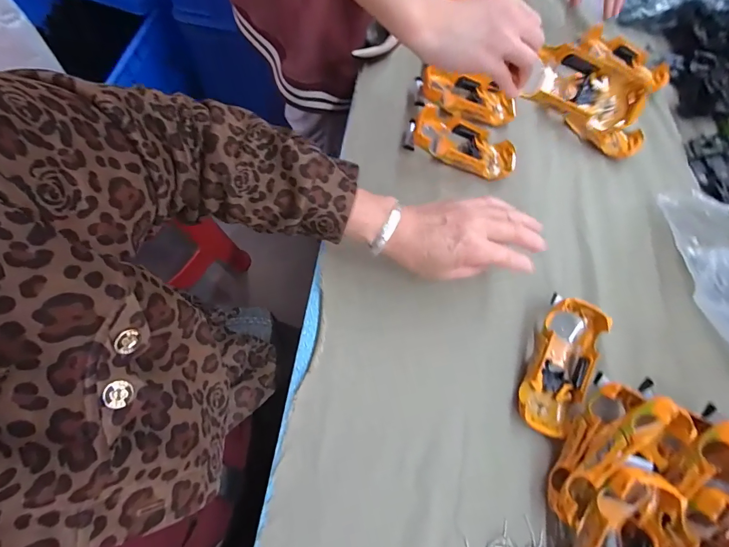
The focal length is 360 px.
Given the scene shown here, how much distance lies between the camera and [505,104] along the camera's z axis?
49.7cm

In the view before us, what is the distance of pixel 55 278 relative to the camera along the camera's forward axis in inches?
6.51

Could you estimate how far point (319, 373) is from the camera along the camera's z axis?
1.133ft

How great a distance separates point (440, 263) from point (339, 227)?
95 mm

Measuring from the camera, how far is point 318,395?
0.341 m

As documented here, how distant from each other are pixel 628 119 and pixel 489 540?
0.404m

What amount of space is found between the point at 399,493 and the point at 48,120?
36.3cm

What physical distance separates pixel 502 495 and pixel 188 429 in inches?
10.69

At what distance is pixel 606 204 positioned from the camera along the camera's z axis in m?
0.462

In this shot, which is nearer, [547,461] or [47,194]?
[47,194]

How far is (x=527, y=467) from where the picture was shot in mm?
334

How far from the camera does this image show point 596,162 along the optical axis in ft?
1.570

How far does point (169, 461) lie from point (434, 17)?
0.366m

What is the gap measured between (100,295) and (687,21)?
0.831 m

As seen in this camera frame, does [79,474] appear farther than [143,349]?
No

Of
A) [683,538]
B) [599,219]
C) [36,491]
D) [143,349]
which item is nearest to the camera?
[36,491]

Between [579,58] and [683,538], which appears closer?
[683,538]

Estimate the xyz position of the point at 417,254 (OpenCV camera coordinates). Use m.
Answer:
(0.046, -0.017, 0.322)

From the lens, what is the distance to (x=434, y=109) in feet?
1.431

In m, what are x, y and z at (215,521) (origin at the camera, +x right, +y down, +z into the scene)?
(-0.134, 0.223, 0.329)

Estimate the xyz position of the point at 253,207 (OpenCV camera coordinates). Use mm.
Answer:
(-96, -57, 316)

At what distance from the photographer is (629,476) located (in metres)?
0.282

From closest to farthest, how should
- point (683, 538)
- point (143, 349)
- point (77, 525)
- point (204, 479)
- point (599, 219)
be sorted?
point (77, 525), point (143, 349), point (204, 479), point (683, 538), point (599, 219)
